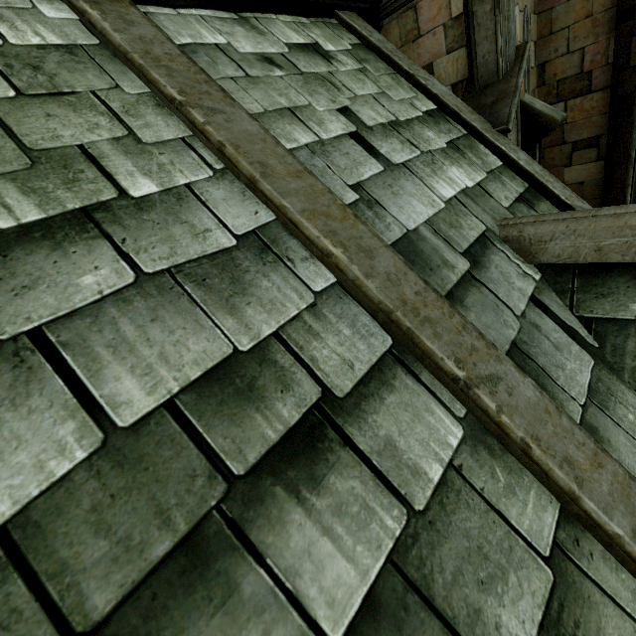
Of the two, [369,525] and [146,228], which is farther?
[146,228]

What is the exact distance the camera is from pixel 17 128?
2084 millimetres

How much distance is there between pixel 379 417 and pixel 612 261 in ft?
9.69

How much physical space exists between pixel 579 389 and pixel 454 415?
1.50m

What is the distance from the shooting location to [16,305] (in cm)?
157

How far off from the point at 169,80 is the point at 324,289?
2.29m

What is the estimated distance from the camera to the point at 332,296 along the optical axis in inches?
92.3

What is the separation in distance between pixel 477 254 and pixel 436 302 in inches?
47.4

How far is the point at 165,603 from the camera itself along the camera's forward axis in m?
1.26

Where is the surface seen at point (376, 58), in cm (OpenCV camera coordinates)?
(93, -417, 511)

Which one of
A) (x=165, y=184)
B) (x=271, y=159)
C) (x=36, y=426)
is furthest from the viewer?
(x=271, y=159)

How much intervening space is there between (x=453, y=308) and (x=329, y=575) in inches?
77.0

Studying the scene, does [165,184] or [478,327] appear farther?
[478,327]

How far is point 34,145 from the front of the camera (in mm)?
2064

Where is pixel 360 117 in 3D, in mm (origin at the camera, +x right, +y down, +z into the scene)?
(517, -2451, 3893)

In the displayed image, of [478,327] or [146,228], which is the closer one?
[146,228]

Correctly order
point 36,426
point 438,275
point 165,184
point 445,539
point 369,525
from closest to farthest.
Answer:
point 36,426, point 369,525, point 445,539, point 165,184, point 438,275

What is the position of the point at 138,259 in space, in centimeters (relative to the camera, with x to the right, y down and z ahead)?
(-108, -35, 192)

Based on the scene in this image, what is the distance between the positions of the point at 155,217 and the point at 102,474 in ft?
5.10

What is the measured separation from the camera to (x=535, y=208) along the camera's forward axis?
4.42 metres

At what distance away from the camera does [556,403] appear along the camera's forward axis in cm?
241

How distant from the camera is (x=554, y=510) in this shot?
2098 millimetres

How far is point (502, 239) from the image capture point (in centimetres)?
363
